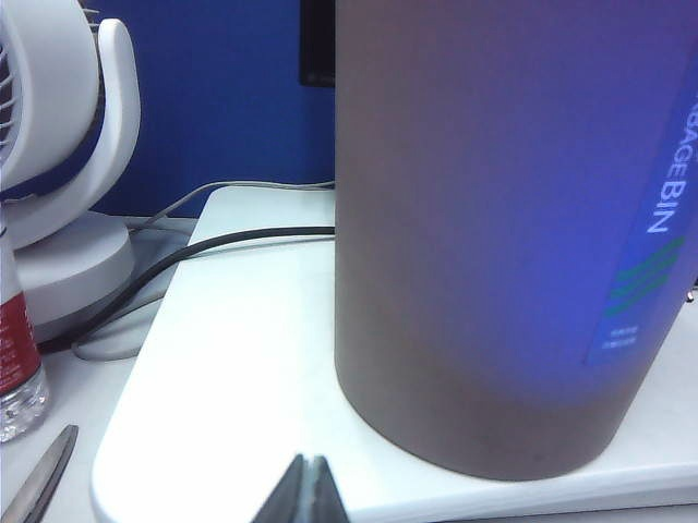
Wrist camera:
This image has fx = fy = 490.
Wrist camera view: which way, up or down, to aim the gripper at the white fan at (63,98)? up
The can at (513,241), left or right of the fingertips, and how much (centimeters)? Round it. 6 to the right
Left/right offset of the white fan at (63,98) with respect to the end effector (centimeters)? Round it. 19 to the left
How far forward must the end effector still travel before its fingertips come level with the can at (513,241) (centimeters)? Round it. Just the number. 9
